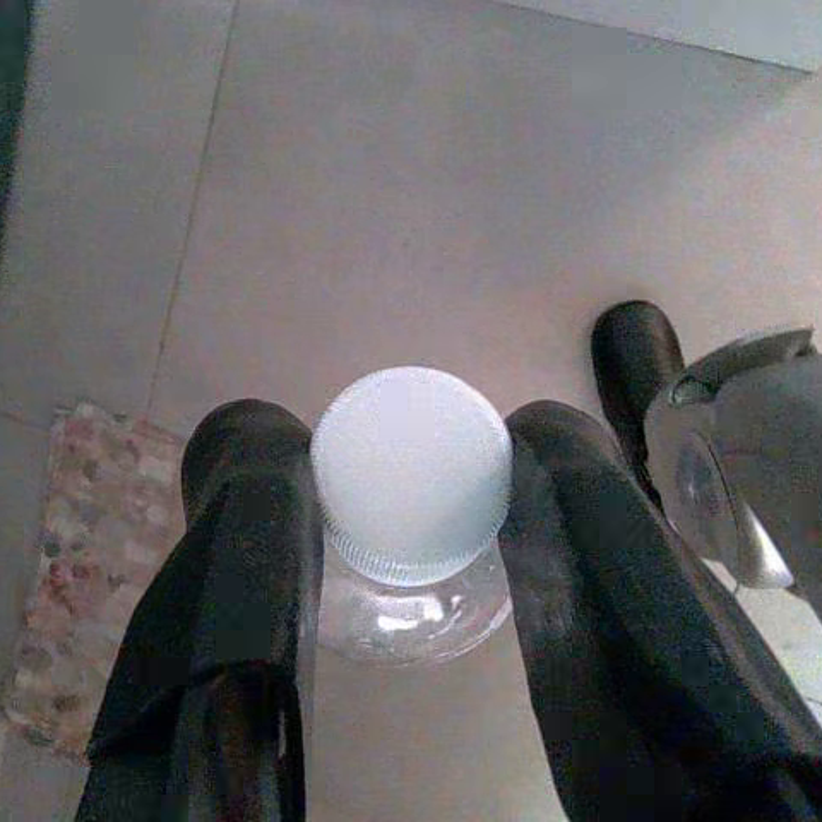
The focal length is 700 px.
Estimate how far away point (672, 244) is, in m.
0.570
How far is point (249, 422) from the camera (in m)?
0.092
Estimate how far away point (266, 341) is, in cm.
65.7
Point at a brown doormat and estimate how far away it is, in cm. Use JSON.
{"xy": [115, 521], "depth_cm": 71.6}
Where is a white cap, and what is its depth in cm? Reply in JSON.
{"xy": [411, 449], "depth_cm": 8.8}
